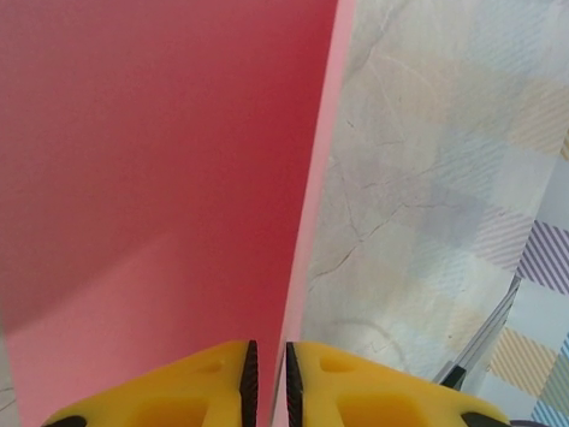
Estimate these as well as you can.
**Question:** Camera-to-spot at (x=347, y=307) range? I need it in meters. Answer in JSON.
**Answer:** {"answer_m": 0.219}

**Question:** Can you measure the spot at (x=491, y=166) to the spot at (x=414, y=261)? I need it in meters. Answer in JSON.
**Answer:** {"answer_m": 0.106}

**Question:** For this image, determine the depth of the spot at (x=532, y=312). I need it in meters. Answer in JSON.
**Answer:** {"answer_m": 0.670}

**Question:** closest to cam between the spot at (x=414, y=261) and the spot at (x=46, y=238)? Answer in JSON.
**Answer:** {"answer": "spot at (x=46, y=238)"}

**Question:** Which has more distance from the camera: the spot at (x=374, y=152) or the spot at (x=227, y=181)? Answer in JSON.
**Answer:** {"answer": "spot at (x=374, y=152)"}

